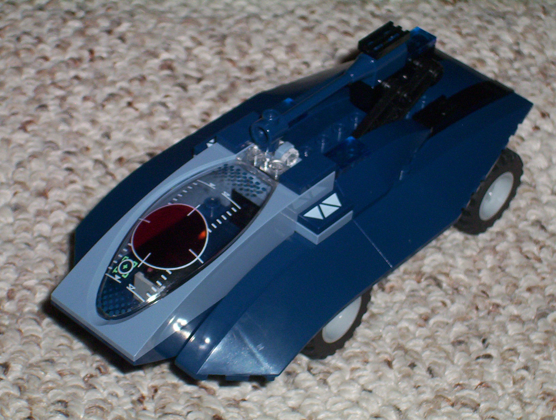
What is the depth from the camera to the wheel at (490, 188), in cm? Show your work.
Opposite edges: (518, 154), (465, 232)
Actual size parallel to the image plane ≈ 3.0 cm
Size in pixels = √((518 − 465)² + (232 − 154)²) = 94 px
Focal length ≈ 1990 px
Depth = focal length × actual size / size in pixels = 1990 × 3.0 / 94 = 63.5 cm
